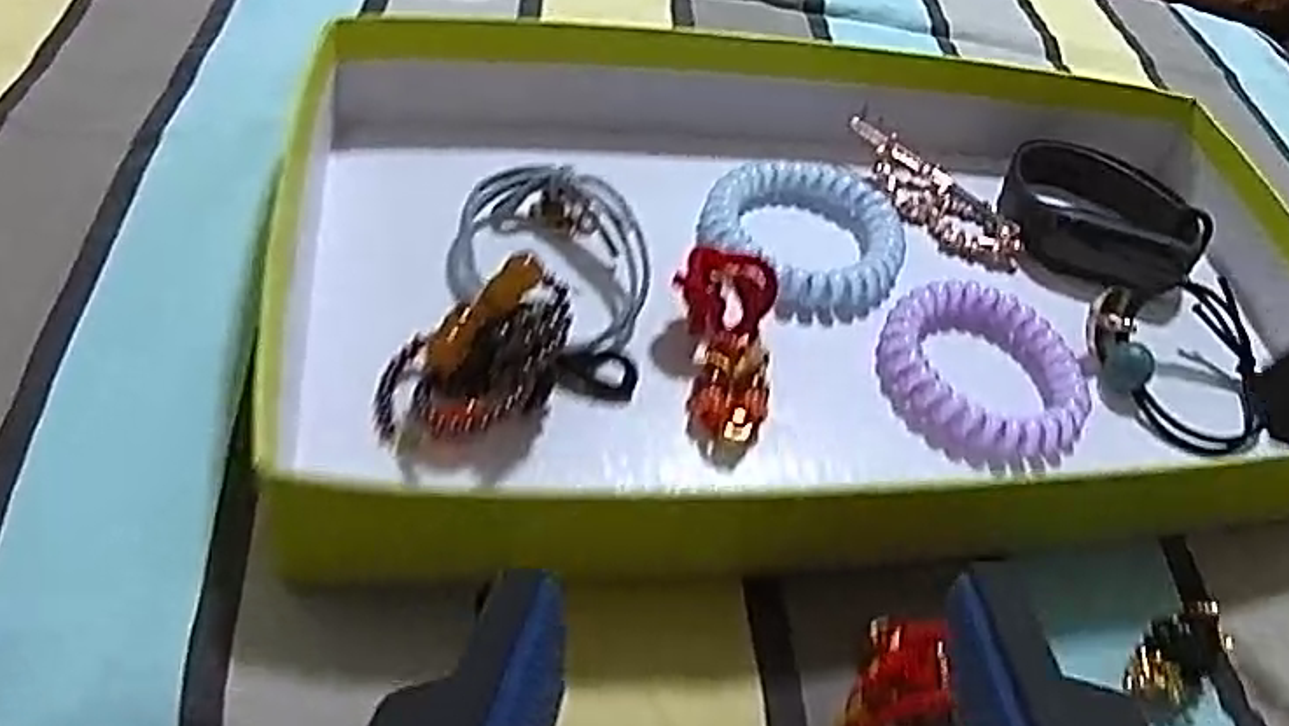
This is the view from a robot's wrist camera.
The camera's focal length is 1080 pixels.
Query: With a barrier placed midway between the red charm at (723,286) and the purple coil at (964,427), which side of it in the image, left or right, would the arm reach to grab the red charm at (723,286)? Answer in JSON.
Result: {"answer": "left"}
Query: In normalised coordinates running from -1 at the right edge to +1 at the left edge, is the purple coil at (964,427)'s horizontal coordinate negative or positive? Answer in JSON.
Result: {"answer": "negative"}
